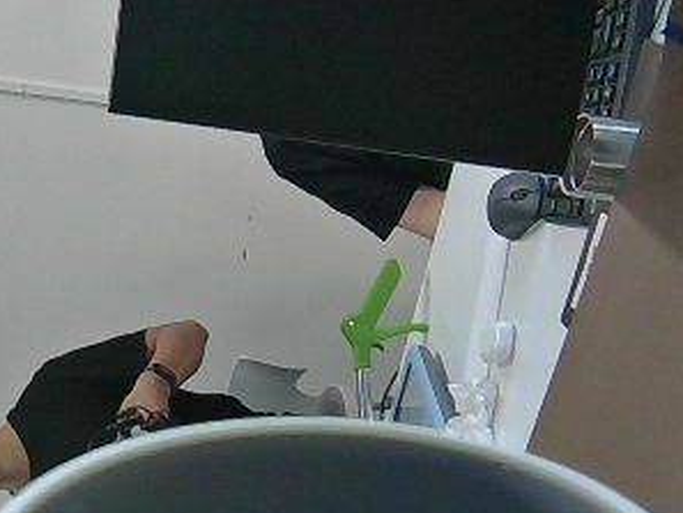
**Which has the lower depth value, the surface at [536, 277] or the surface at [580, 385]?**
the surface at [580, 385]

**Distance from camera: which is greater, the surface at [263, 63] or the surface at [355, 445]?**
the surface at [263, 63]

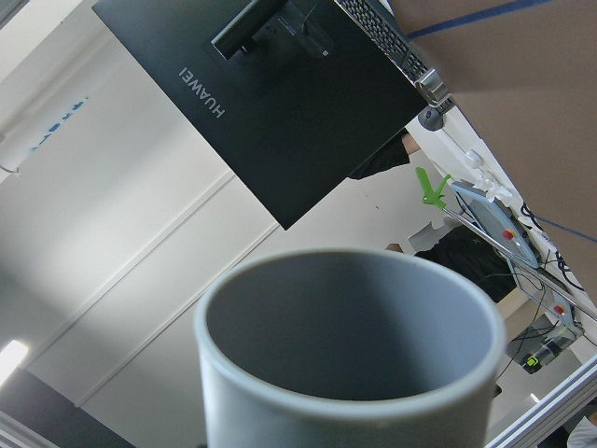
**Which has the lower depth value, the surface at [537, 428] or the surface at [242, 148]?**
the surface at [242, 148]

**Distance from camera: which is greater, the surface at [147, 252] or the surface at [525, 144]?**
the surface at [147, 252]

